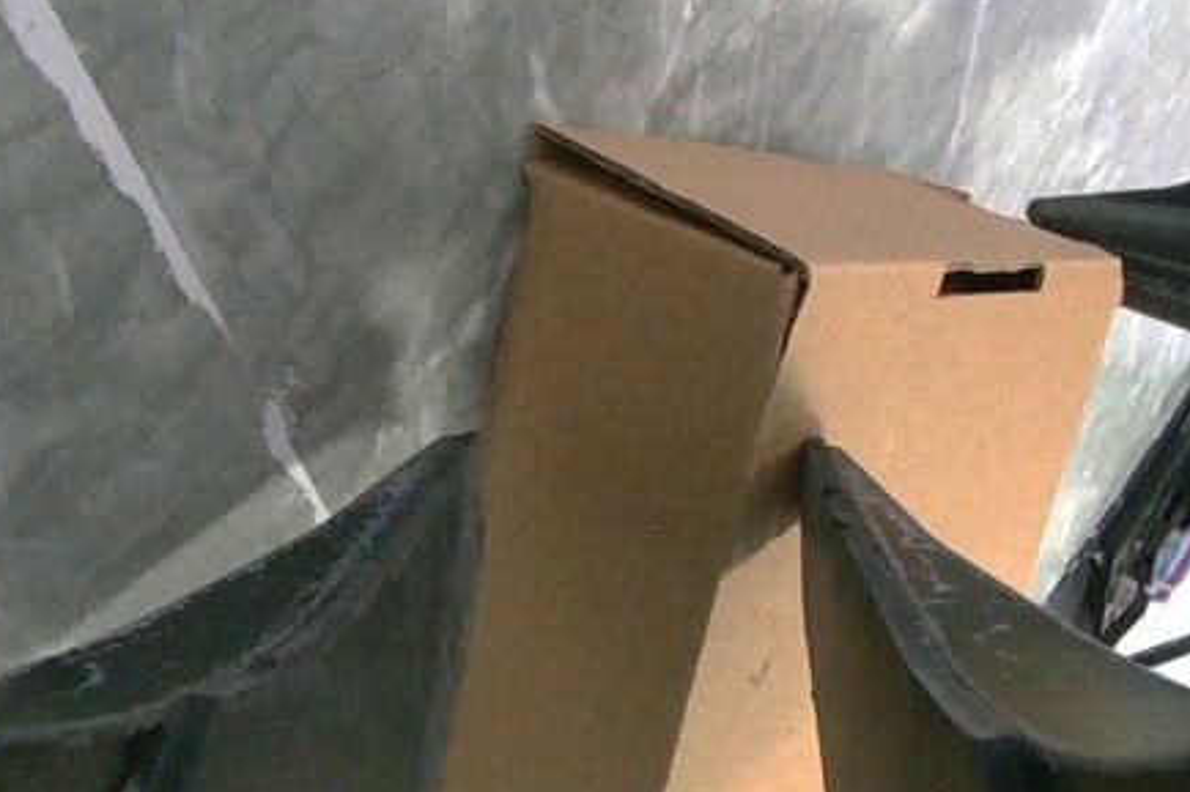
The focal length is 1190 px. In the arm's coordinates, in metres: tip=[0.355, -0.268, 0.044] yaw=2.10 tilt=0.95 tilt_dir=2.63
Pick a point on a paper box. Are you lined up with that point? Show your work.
Paper box: at (651, 483)
Going straight down, the gripper lands at: (636, 463)
Gap right in the picture ≈ 0.000 m
Gap up in the picture ≈ -0.001 m
Picture right, in the arm's axes = (cos(yaw), sin(yaw)) = (cos(2.10), sin(2.10)) = (-0.505, 0.863)
Picture up, in the arm's axes = (-sin(yaw), cos(yaw)) = (-0.863, -0.505)
Move = gap right × picture right + gap up × picture up = 0.000 × (-0.505, 0.863) + (-0.001) × (-0.863, -0.505) = (0.001, 0.001) m
Target = tip + move = (0.355, -0.268) + (0.001, 0.001) = (0.356, -0.267) m
Length of the move = √(0.001² + 0.001²) = 0.001 m
Lined up (within 0.02 m)? 0.001 < 0.02, so yes
